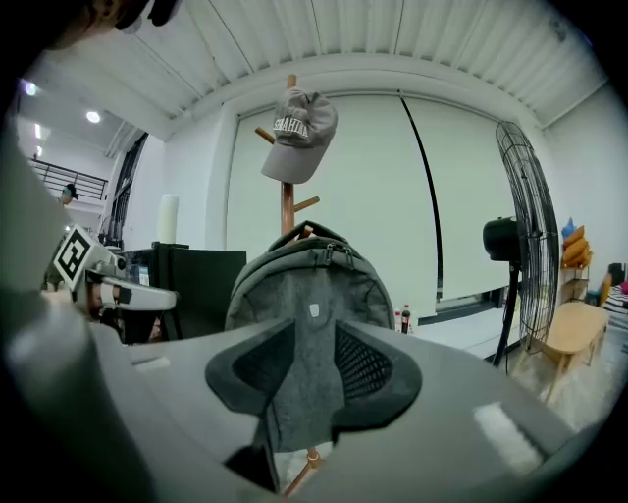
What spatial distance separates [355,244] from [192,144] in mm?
1940

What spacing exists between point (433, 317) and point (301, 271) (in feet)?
4.313

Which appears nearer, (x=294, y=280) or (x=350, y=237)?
(x=294, y=280)

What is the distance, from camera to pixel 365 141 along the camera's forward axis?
1.027m

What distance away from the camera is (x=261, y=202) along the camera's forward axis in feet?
3.871

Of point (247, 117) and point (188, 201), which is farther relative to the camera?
point (247, 117)

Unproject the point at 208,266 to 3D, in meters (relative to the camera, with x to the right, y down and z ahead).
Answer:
(-0.331, 0.057, 0.398)

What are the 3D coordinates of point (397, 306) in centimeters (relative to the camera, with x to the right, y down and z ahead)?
(60.2, 42.2, 96.1)

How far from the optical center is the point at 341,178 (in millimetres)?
1058

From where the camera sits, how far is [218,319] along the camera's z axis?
406mm

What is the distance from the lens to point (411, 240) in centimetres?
95.5

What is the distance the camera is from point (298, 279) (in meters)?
0.232

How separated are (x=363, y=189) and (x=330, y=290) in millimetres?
992

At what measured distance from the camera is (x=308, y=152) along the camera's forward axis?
0.915ft

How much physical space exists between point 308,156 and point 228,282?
48.1 cm

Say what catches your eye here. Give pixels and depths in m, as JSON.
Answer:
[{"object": "cap", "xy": [296, 133], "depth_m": 0.249}]

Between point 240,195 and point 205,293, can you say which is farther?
point 240,195

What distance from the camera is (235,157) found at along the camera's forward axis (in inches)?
49.26
